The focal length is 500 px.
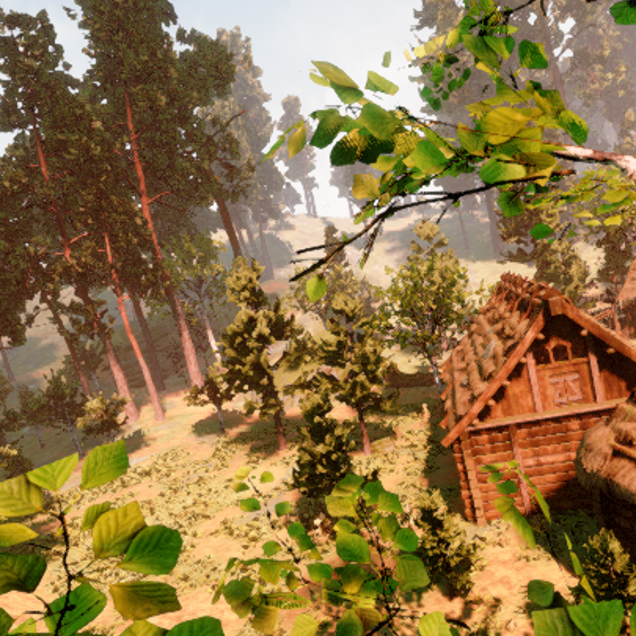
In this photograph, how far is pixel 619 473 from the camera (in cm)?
1212

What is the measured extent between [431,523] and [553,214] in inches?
1887

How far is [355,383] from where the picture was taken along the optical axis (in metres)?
25.3

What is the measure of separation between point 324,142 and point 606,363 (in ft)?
54.9

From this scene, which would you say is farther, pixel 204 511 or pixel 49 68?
pixel 49 68

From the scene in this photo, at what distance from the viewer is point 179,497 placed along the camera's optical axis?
27.2m

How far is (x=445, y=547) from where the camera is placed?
48.4ft

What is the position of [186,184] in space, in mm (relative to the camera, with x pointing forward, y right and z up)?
(51113, -12741, 13042)

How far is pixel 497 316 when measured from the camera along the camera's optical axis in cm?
2296

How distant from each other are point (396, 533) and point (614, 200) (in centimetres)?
340

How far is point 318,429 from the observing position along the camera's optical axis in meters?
20.6

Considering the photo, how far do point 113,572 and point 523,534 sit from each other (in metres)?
22.4

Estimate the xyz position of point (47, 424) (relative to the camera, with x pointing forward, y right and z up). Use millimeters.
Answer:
(40101, -20574, -8301)

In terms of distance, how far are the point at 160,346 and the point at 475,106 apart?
67.9 m

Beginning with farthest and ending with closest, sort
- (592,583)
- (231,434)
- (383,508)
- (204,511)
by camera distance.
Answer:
(231,434), (204,511), (592,583), (383,508)

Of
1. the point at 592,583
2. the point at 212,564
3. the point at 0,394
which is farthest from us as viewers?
the point at 0,394

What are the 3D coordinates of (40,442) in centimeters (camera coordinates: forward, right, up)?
(4931, -2604, -1184)

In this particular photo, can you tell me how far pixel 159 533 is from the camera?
7.08 ft

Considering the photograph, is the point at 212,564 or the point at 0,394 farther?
the point at 0,394

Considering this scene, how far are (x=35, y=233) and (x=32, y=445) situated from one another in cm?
2048

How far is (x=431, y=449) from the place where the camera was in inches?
1024

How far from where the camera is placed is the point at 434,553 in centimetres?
1440

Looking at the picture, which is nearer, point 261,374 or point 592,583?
point 592,583
